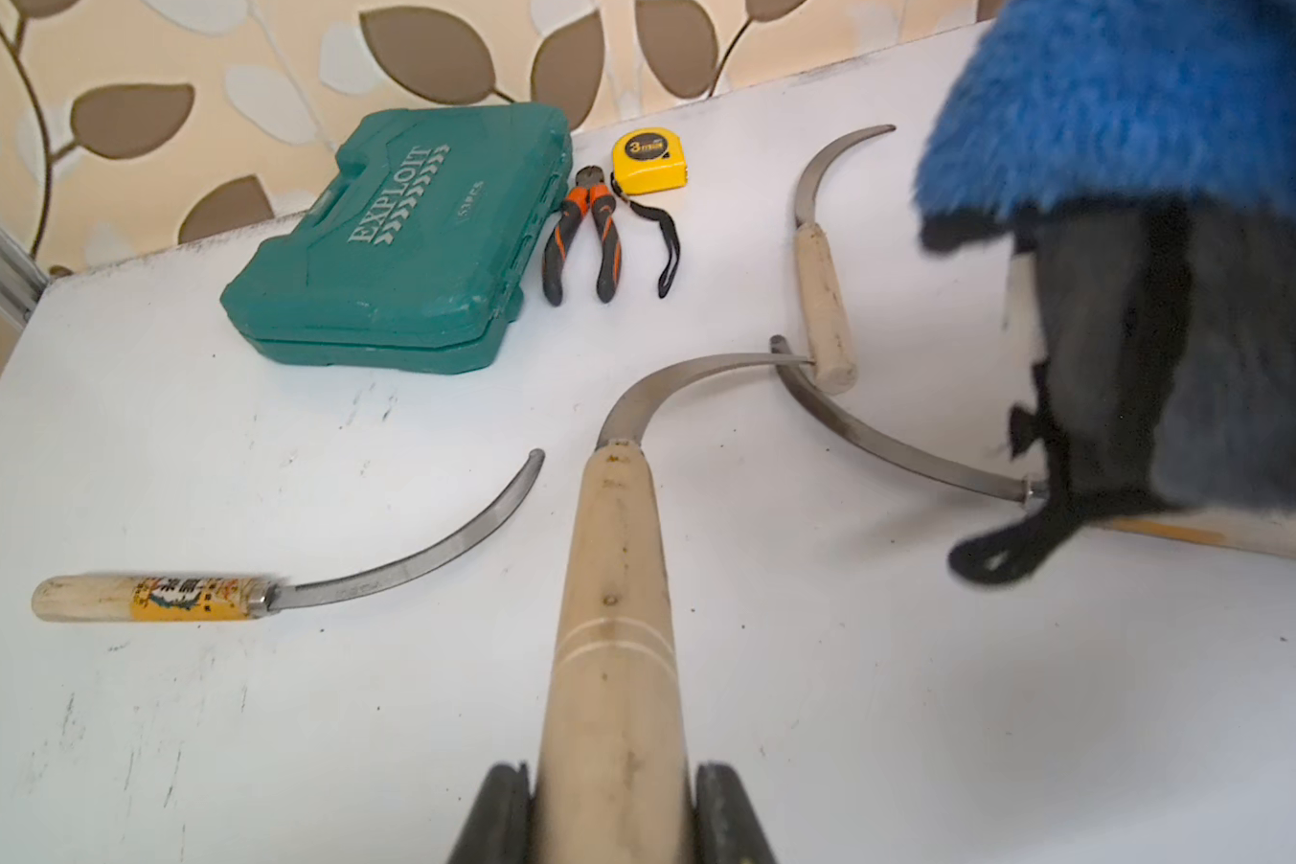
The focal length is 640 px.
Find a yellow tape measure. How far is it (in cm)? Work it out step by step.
Location: (649, 156)
Edge pixels: (613, 166), (683, 154)
Size in the image = √((683 − 613)² + (166 − 154)²) = 71 px
Actual size ≈ 5.5 cm
Distance from the camera = focal length × actual size / size in the image = 640 × 5.5 / 71 = 49.6 cm
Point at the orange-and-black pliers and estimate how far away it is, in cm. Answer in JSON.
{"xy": [592, 200], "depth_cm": 49.8}
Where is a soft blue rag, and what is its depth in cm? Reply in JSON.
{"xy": [1269, 44], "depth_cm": 8.7}
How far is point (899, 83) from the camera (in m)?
0.561
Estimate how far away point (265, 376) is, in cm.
46.3
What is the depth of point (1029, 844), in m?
0.238
